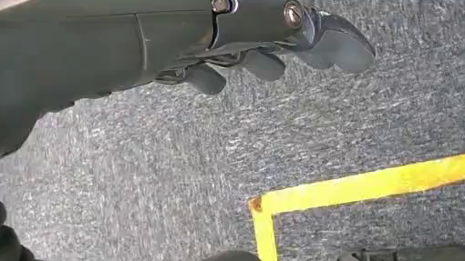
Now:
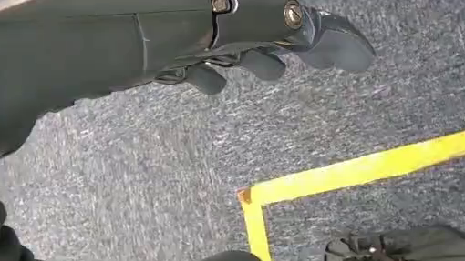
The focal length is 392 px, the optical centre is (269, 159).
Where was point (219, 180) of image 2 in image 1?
[229, 186]
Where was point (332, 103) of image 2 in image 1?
[349, 114]
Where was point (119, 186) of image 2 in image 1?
[128, 187]
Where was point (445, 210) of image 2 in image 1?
[462, 230]
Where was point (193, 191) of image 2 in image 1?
[203, 196]
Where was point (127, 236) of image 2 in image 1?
[134, 238]
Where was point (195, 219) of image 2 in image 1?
[204, 224]
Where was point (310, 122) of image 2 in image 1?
[325, 132]
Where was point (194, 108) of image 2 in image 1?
[207, 112]
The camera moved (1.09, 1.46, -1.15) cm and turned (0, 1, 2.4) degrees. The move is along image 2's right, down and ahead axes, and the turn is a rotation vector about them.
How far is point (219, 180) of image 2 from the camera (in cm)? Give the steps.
Match in image 1: (229, 186)
Lens distortion: small
Without the rotation = (229, 186) rotated by (0, -1, -2.4) degrees = (223, 188)
Parallax in y = 188 - 180 = 8 px, too small to triangulate
Depth by eye ≈ 73.2 cm
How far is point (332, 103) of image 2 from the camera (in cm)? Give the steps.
Match in image 1: (349, 114)
Lens distortion: small
Without the rotation = (349, 114) rotated by (0, -1, -2.4) degrees = (340, 111)
Parallax in x = 340 - 332 = 8 px, too small to triangulate
Depth by eye ≈ 63.5 cm
